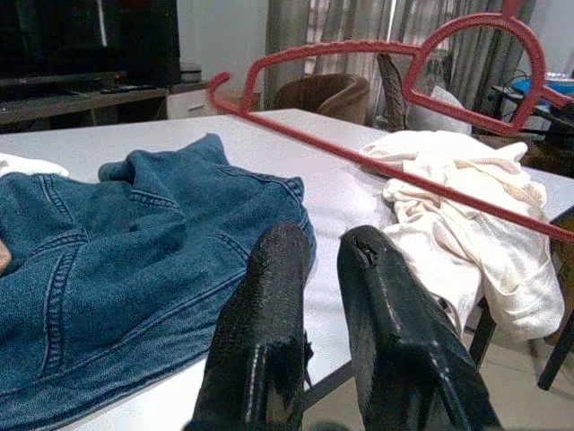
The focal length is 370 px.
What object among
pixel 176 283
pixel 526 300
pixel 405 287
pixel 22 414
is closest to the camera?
pixel 405 287

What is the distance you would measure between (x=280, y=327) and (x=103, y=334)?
17.4 cm

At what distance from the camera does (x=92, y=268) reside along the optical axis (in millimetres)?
209

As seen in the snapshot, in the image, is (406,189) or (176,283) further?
(406,189)

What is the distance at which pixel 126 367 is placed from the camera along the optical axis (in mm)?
194

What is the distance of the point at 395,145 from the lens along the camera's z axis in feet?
1.67

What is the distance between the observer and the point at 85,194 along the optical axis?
1.077ft

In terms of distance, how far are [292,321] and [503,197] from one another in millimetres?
382

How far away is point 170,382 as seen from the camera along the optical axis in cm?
19.8

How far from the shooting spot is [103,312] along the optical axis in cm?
19.7

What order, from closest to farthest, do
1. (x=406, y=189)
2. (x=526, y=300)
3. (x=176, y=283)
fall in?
(x=176, y=283)
(x=526, y=300)
(x=406, y=189)

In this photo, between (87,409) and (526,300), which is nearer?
(87,409)

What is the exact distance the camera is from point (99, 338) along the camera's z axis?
0.19 metres

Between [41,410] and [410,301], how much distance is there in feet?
0.64

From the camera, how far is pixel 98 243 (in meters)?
0.23

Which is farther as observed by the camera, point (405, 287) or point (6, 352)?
point (6, 352)

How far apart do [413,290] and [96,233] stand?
0.29 m

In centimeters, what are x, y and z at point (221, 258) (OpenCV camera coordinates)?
(-5.0, 2.8, 25.8)

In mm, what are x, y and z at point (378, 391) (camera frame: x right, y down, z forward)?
(15, 31, 64)

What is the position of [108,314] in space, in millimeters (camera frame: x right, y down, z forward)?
(-101, 53, 198)

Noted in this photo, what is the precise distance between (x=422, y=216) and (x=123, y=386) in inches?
11.53

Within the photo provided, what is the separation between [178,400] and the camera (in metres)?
0.19

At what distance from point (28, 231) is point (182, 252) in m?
0.14
